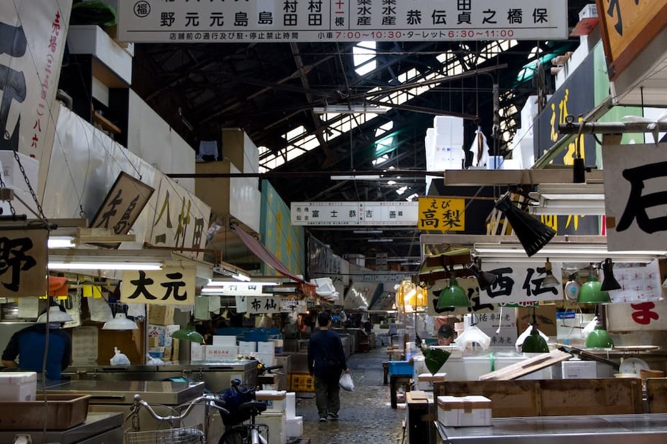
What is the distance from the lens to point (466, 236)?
24.5 ft

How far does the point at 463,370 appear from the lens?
10.3 m

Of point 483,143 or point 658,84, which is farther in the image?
point 483,143

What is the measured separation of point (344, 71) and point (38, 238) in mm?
12624

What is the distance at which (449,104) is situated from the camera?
22644mm

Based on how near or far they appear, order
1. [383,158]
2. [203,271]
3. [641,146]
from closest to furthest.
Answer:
[641,146], [203,271], [383,158]

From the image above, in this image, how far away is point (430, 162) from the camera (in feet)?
61.2

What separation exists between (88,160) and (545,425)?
7.03 meters

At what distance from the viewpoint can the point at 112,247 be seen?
7.49 metres

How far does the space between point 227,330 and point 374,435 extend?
767 centimetres

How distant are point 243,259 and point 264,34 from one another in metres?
13.3

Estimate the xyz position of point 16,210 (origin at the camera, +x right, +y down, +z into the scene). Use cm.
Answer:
(-287, -10, 661)

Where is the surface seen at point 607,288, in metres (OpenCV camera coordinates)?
(3.28, 0.80, 8.81)

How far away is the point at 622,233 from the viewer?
3680 mm

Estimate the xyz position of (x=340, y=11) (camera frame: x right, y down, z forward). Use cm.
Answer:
(7, -207, 715)

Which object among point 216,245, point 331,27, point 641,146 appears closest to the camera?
point 641,146

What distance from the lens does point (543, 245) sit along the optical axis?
229 inches

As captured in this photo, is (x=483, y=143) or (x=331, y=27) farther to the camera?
(x=483, y=143)

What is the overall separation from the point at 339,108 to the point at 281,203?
8125 mm

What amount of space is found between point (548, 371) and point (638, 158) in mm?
6537

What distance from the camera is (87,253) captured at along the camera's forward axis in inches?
279

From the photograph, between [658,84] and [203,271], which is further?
[203,271]

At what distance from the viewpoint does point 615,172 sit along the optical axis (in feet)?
12.4
